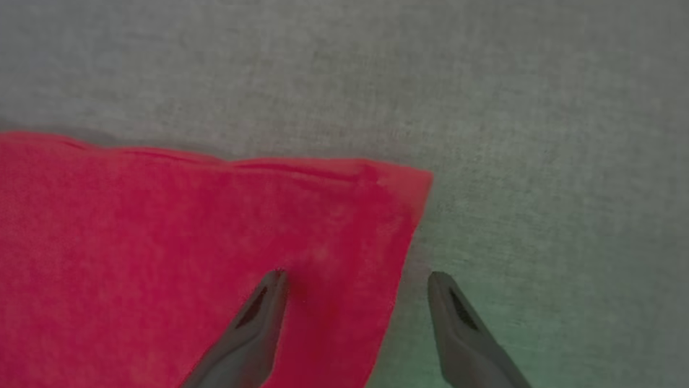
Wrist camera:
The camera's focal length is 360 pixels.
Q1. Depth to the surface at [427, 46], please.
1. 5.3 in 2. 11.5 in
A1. 1.

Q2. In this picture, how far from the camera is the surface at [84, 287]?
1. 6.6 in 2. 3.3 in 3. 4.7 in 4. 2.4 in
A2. 3.

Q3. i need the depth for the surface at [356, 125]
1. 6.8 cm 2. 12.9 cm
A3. 2.

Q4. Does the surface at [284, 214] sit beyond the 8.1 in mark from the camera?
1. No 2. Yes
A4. 1.

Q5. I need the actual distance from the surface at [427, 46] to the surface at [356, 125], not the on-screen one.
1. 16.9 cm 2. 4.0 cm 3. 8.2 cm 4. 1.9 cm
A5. 2.

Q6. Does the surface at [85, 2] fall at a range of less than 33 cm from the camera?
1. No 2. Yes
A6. 2.

